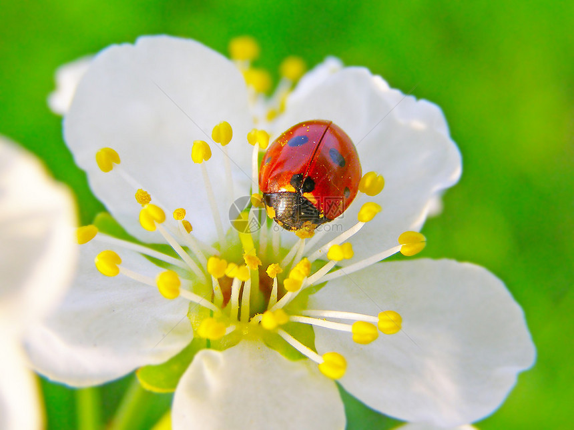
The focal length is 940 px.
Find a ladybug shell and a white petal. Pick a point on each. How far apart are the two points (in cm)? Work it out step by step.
Ladybug shell: pixel (312, 169), depth ≈ 5.0 cm
White petal: pixel (431, 339), depth ≈ 5.1 cm
Difference across the image ≈ 1.1 cm
Depth difference = 5.1 - 5.0 = 0.1 cm
Distance = √(difference across the image² + depth difference²) = √(1.1² + 0.1²) = 1.1 cm
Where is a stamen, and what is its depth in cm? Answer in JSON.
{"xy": [199, 158], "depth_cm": 5.3}
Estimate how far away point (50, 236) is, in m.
0.043
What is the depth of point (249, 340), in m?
0.051
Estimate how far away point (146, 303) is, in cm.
5.1
